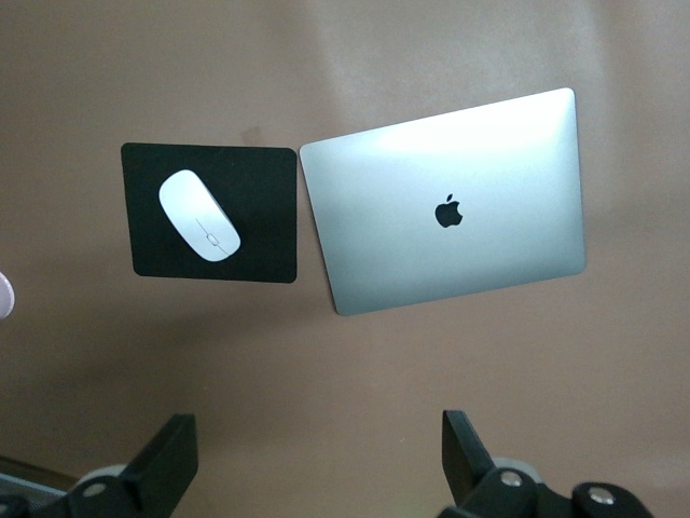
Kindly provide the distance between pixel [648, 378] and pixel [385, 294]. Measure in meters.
Somewhere around 0.363 m.

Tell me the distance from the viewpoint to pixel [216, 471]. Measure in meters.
About 0.604 m from the camera.

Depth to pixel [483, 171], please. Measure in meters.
Approximately 0.469 m.

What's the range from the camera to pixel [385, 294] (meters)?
Somewhere near 0.514 m.

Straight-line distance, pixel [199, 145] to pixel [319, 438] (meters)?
approx 0.415 m

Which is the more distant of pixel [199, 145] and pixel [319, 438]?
Pixel [319, 438], I'd say.

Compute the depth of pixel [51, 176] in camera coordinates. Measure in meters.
Estimated at 0.495 m.

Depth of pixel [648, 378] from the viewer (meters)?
Close to 0.538 m.

